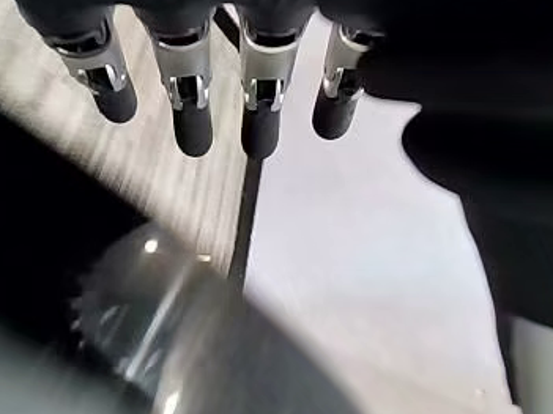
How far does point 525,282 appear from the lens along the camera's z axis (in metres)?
0.069

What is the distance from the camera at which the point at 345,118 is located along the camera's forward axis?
16.7 centimetres

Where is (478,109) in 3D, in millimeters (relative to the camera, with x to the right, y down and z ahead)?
(24, -12, 62)

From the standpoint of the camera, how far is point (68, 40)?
0.386ft

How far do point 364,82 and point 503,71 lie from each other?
0.024 meters

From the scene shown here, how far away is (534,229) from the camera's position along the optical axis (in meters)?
0.063

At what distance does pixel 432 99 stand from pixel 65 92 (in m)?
0.769

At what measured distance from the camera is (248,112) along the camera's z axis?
0.165 meters

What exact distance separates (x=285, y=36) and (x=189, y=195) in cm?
85.1

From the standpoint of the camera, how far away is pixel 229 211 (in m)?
1.052

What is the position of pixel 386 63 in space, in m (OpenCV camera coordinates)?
(0.015, -0.020, 0.071)

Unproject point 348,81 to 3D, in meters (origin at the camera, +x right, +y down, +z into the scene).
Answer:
(0.021, -0.037, 0.148)

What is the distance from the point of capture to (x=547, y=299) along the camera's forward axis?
0.220 ft

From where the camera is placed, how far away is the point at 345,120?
0.551 feet

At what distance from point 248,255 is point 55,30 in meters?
0.902

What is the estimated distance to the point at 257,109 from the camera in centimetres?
16.2
